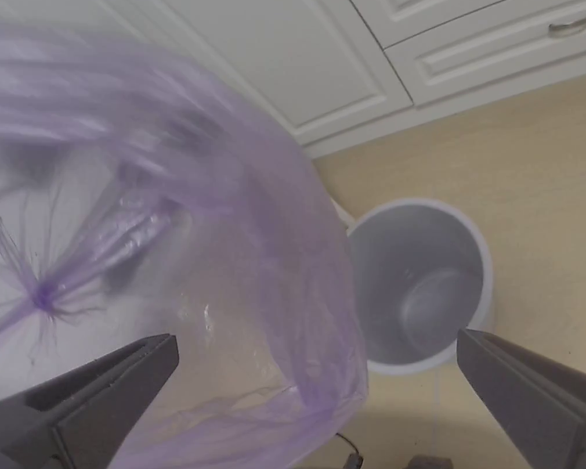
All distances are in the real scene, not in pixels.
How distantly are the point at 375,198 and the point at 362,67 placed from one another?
0.322 metres

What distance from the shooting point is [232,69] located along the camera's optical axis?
0.670 meters

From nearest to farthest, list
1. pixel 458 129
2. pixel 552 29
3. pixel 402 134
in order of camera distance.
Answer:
1. pixel 552 29
2. pixel 458 129
3. pixel 402 134

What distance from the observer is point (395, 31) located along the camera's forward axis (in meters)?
0.497

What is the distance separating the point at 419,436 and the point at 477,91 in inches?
28.85

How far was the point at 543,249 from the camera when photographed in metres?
0.436

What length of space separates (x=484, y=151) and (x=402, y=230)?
1.123 feet

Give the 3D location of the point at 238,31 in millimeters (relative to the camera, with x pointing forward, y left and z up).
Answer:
(566, 127, 441)

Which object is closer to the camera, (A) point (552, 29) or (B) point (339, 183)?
(A) point (552, 29)

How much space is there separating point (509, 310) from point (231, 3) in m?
0.793

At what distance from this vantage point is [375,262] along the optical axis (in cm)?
49.0

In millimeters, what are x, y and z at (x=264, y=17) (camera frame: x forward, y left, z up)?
(525, 65, 445)

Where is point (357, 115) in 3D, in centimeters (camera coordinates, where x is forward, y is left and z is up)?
(73.8, -16.9, 31.1)

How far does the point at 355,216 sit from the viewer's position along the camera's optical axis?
29.94 inches

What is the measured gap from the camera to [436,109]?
2.186ft

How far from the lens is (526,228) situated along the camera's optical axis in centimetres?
47.0

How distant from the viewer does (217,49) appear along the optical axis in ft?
2.022

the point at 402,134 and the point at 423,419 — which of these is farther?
the point at 402,134

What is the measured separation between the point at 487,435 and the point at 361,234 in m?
0.390

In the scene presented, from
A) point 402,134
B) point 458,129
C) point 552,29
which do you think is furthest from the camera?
point 402,134

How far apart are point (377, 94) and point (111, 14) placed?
69.6 cm

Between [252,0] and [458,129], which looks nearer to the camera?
[252,0]

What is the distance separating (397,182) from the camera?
0.717 m
